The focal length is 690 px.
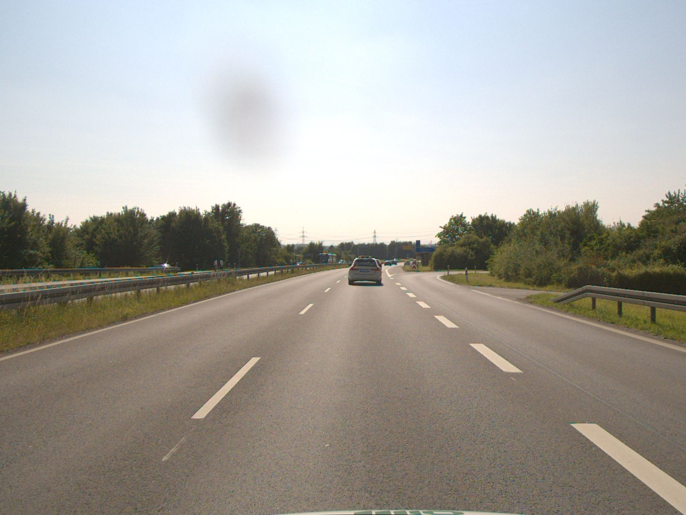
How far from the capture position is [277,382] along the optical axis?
8565mm

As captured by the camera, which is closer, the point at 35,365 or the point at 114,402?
the point at 114,402

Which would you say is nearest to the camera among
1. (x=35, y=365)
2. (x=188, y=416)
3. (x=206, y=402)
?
(x=188, y=416)

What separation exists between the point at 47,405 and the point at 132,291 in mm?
13482

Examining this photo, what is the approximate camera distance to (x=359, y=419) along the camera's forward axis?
6.58 m

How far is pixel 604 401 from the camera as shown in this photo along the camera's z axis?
24.5 ft

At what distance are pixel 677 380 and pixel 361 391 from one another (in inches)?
164

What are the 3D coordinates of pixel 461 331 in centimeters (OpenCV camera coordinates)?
(250, 148, 1457)

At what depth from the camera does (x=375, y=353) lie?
11.2 metres

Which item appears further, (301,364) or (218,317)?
(218,317)

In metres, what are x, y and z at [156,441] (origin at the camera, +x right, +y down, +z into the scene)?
(-1.56, 1.47, 5.89)

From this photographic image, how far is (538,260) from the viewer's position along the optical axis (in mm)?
51610

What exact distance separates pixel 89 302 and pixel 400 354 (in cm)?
1011

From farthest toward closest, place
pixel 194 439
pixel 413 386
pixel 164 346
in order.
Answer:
pixel 164 346 > pixel 413 386 > pixel 194 439

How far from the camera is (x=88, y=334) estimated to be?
531 inches

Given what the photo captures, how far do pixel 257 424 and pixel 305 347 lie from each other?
5.25 m

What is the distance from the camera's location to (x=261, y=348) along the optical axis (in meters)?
11.6

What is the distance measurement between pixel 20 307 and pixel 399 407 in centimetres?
924

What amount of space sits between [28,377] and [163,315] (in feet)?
30.9

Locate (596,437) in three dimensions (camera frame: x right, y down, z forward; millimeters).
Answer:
(2200, 1487, 5932)

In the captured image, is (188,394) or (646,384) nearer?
(188,394)

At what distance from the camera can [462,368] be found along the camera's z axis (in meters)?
9.67

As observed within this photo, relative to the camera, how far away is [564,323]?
16479 millimetres
